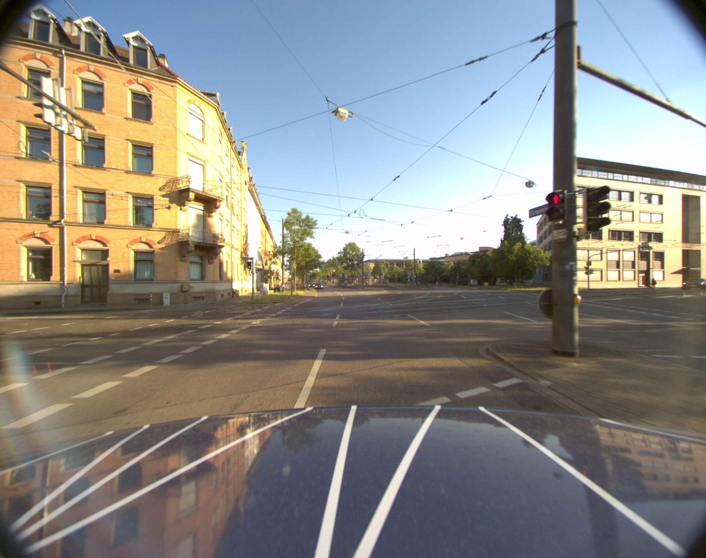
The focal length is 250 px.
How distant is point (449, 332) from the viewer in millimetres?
8194

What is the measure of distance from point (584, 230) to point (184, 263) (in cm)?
2032

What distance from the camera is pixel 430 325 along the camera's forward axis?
9654 millimetres

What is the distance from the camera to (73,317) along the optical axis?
12.5 meters

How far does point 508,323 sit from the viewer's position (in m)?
10.2

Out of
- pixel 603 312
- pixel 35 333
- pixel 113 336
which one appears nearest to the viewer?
pixel 113 336

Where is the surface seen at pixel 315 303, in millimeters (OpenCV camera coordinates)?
(-2949, 1630, 18666)

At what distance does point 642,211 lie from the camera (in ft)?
148

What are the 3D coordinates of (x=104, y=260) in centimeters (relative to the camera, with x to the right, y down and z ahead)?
(-1557, -130, 1546)

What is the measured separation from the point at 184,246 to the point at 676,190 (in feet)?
265

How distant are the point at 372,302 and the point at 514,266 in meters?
41.9

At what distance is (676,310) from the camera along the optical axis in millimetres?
14222

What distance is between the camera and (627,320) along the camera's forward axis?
11.0 meters

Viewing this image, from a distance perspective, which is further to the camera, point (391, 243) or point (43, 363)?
point (391, 243)

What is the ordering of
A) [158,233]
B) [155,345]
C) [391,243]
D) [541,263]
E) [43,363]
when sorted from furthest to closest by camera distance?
[541,263] > [391,243] > [158,233] > [155,345] > [43,363]

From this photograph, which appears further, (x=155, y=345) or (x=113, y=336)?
(x=113, y=336)

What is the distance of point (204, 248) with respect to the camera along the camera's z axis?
18377 millimetres

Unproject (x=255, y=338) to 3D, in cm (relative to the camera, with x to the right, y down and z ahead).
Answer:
(-297, 171, 744)

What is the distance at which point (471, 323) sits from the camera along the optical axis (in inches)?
403

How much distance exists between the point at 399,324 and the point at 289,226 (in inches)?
923

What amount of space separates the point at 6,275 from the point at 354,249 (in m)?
49.7

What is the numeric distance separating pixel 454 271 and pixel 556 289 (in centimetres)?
6984
